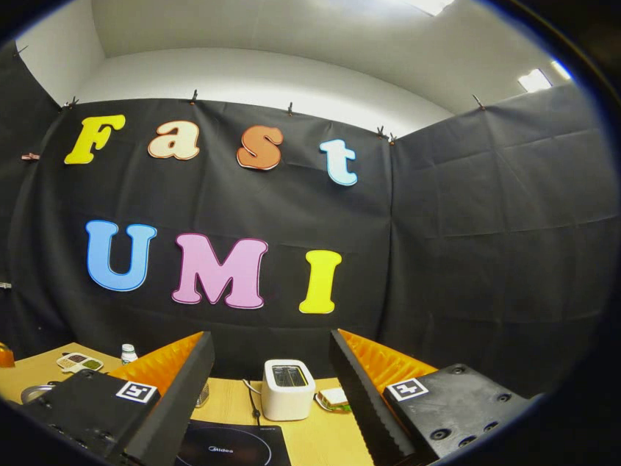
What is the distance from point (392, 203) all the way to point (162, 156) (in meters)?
1.199

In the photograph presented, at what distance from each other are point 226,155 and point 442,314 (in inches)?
49.44

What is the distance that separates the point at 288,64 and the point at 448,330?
2.356m

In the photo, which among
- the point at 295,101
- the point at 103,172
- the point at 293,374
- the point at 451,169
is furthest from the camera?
the point at 295,101

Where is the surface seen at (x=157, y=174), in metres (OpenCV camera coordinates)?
(-0.646, -0.288, 0.828)

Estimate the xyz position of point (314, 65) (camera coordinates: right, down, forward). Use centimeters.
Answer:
(12.3, -175.7, 167.4)

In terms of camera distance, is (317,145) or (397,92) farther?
(397,92)

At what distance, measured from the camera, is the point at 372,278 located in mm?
1104

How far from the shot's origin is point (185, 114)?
918 mm

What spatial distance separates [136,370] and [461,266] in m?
1.074

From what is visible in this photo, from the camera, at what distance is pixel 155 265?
31.12 inches

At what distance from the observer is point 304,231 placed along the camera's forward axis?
1030mm

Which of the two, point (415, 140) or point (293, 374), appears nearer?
point (293, 374)

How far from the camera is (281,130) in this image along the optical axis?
110.6 cm

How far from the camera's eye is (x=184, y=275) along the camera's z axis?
2.729ft

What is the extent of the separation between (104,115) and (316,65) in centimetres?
183.7

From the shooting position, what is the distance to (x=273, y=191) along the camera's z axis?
102.1 centimetres

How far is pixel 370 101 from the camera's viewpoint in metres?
1.774

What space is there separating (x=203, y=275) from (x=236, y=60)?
6.113 ft

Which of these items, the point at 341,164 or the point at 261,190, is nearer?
the point at 261,190

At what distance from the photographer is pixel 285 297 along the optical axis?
95.2 centimetres

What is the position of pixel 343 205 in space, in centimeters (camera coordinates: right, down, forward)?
(16.2, -14.8, 112.4)

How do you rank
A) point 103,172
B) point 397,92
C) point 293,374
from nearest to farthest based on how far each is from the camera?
point 293,374 < point 103,172 < point 397,92
